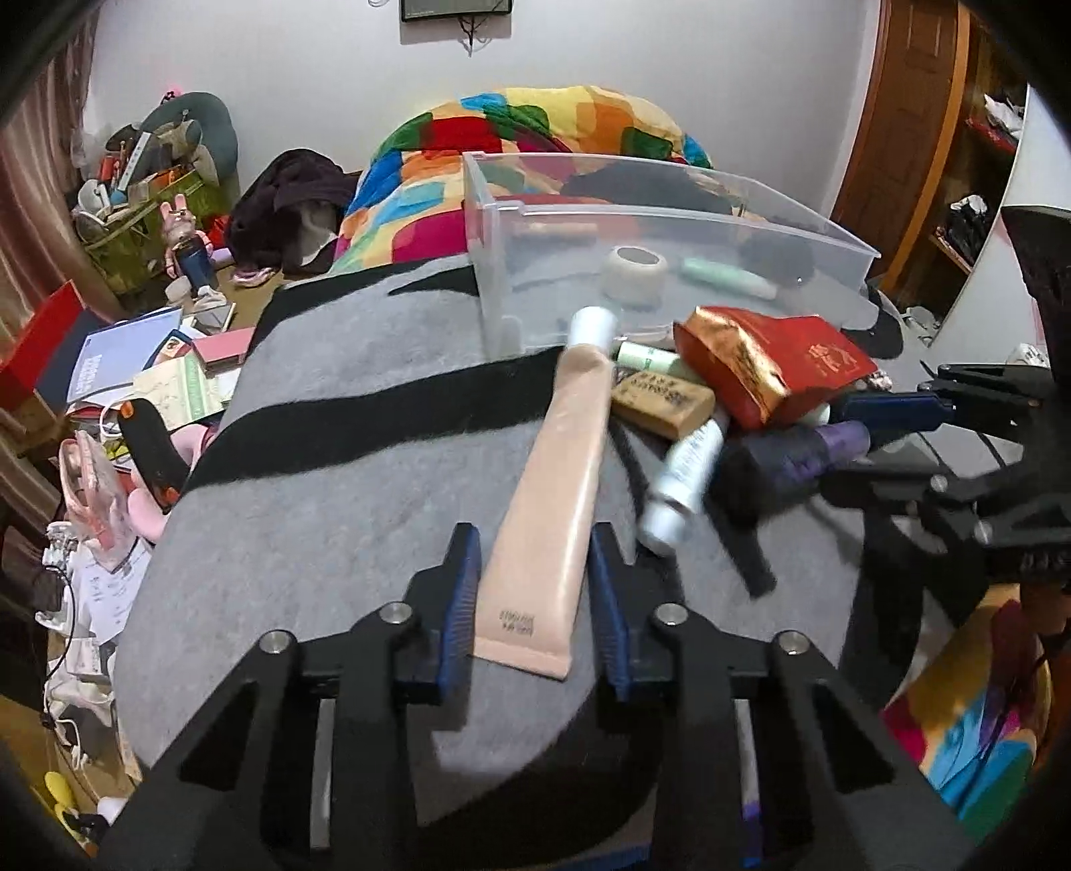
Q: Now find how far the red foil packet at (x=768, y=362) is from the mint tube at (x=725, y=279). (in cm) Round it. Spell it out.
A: seven centimetres
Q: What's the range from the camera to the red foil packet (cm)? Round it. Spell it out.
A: fourteen centimetres
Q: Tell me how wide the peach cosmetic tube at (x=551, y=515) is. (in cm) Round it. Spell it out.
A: three centimetres
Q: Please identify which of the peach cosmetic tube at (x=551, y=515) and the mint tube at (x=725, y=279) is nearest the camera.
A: the peach cosmetic tube
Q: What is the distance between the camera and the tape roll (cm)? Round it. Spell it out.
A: seventeen centimetres
